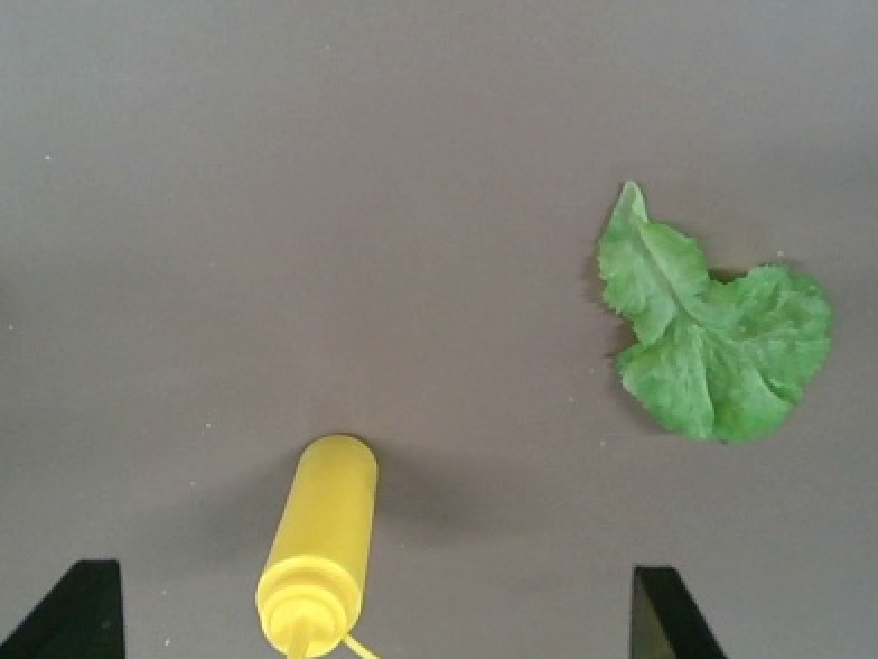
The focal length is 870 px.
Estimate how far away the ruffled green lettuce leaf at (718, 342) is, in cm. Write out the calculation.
Physical span ≈ 13.9 cm
Endpoints: (601, 279), (805, 389)
Span in pixels = √((805 - 601)² + (389 - 279)²) = 232 px
Depth = focal length · physical span / span in pixels = 870 · 13.9 / 232 = 52.1 cm
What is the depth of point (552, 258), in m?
0.490
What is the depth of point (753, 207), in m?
0.484
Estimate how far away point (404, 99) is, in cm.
46.6
